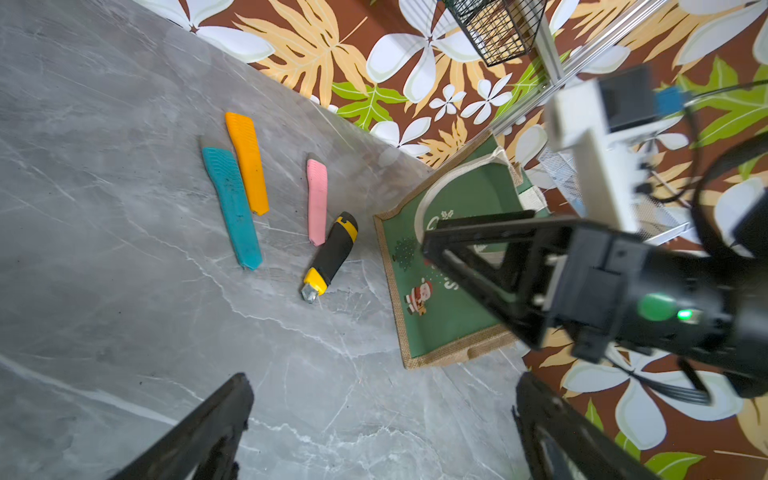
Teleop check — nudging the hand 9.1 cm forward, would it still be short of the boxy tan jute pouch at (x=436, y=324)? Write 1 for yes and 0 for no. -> 1
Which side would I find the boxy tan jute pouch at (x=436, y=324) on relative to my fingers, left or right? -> From what I can see, right.
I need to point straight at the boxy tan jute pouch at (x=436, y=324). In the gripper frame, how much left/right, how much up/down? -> The gripper should go 7.6 cm to the right and 18.3 cm down.
